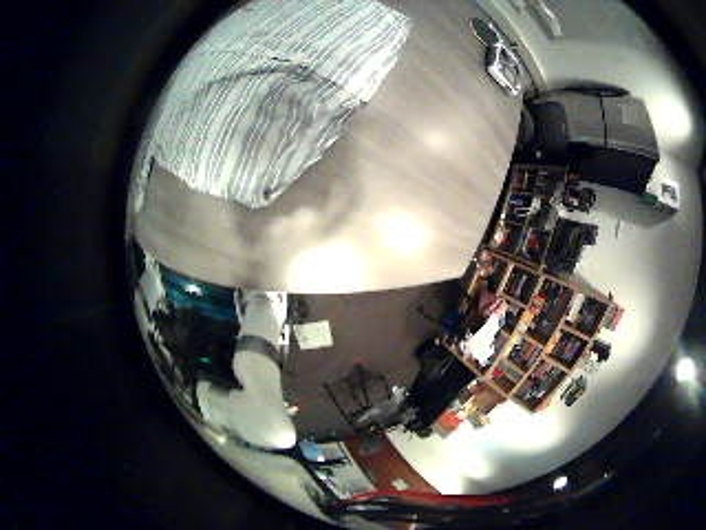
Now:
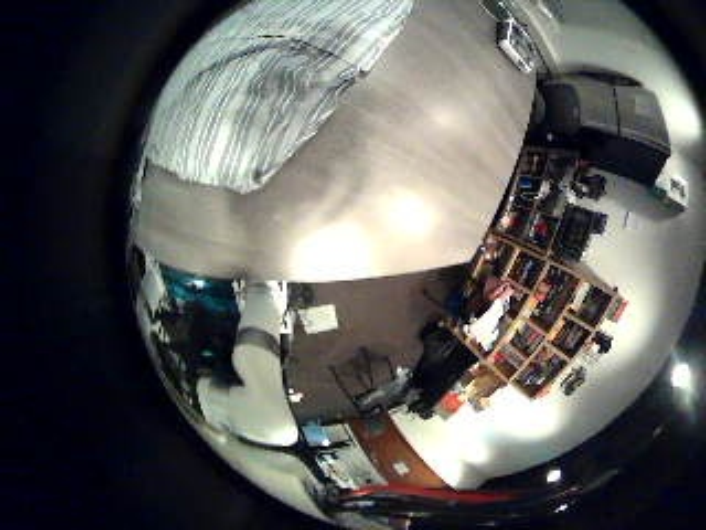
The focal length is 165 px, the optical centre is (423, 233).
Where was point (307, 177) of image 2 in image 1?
[310, 196]
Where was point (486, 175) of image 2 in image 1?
[476, 194]
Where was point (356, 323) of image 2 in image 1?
[351, 340]
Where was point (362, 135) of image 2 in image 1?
[361, 160]
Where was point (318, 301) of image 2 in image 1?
[314, 317]
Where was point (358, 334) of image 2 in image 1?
[353, 351]
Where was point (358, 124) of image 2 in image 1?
[358, 150]
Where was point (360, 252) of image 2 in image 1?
[358, 267]
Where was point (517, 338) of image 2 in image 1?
[514, 353]
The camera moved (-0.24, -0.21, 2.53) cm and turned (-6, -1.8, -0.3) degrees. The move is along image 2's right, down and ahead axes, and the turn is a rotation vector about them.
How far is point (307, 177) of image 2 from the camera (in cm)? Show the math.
Same point in image 1: (310, 196)
Lens distortion: too large to triangulate
Depth: about 20.7 cm
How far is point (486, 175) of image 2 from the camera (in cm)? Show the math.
Same point in image 1: (476, 194)
Lens distortion: small
With the camera's turn undone = (476, 194) rotated by (6, 1.8, 0.3) degrees = (484, 175)
Disparity in x = 484 - 486 = -2 px, too small to triangulate
Depth: about 42.9 cm
